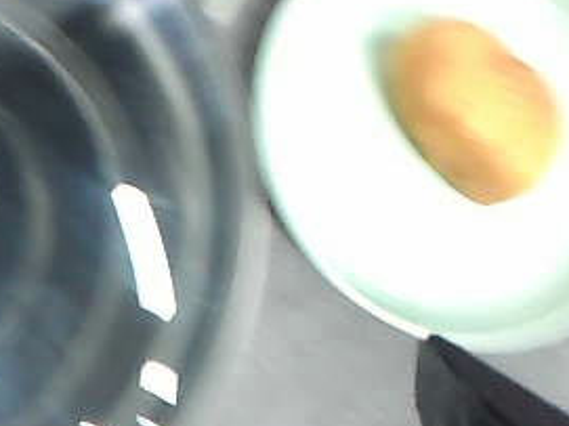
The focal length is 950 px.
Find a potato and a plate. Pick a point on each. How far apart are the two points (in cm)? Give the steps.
Potato: at (471, 108), depth ≈ 42.5 cm
Plate: at (330, 162), depth ≈ 45.1 cm
Difference in the image plane ≈ 6.3 cm
Depth difference = 45.1 - 42.5 = 2.6 cm
Total distance = sqrt(difference in the image plane^2 + depth difference^2) = sqrt(6.3^2 + 2.6^2) = 6.8 cm
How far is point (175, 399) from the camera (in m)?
0.282
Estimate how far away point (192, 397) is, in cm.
28.0
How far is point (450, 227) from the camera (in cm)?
45.6
